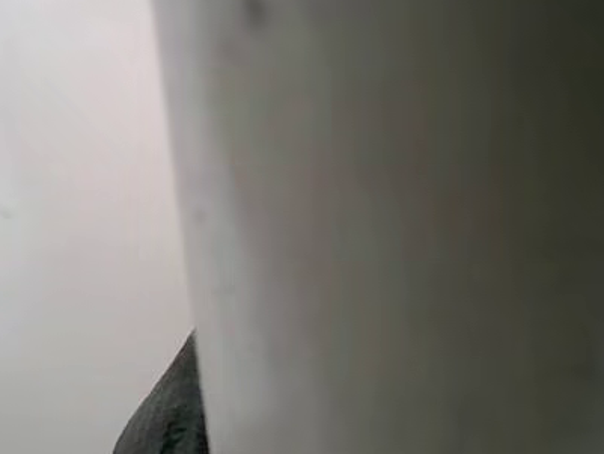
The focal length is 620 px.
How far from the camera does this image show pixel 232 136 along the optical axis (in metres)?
0.064

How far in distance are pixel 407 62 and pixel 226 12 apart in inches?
1.59

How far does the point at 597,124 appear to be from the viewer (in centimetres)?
4.8

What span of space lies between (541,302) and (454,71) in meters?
0.021

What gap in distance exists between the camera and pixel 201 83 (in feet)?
0.291

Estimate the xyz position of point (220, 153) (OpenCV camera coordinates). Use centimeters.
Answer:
(-0.9, -0.8, 6.8)

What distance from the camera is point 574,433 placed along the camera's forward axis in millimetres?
57

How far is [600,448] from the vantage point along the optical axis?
5.9cm

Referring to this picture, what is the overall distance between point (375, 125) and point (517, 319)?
21 mm

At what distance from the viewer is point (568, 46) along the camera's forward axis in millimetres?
46

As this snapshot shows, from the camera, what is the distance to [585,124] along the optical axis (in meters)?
0.047

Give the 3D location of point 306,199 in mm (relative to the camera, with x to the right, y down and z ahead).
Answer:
(0, -2, 53)

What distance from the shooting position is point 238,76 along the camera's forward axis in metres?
0.065

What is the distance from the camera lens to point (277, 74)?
55 millimetres

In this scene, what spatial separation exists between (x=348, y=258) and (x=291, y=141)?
0.038ft

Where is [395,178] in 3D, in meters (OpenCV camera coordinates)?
(0.008, -0.004, 0.049)
